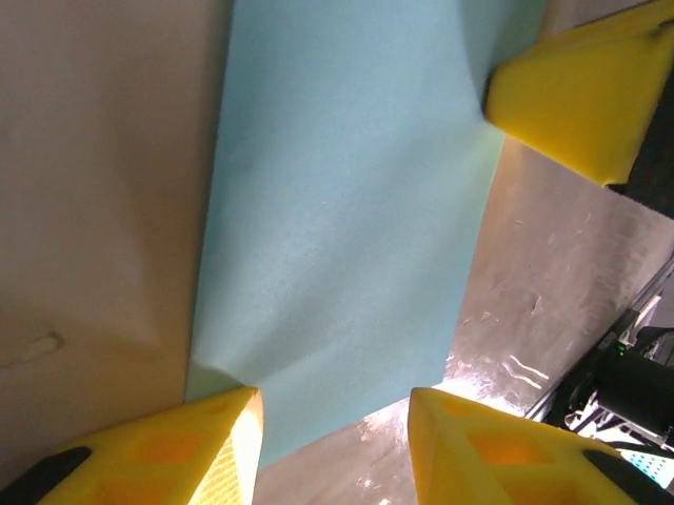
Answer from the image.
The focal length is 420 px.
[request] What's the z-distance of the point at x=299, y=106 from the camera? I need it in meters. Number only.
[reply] 0.075
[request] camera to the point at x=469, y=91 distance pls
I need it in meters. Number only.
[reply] 0.108
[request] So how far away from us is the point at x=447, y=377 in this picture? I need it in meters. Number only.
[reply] 0.167
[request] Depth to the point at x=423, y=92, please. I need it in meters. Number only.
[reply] 0.096
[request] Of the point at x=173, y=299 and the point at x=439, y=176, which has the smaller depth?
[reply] point at x=173, y=299
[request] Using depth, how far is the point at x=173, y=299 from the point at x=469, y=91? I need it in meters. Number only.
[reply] 0.089
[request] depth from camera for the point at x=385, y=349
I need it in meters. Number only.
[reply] 0.126
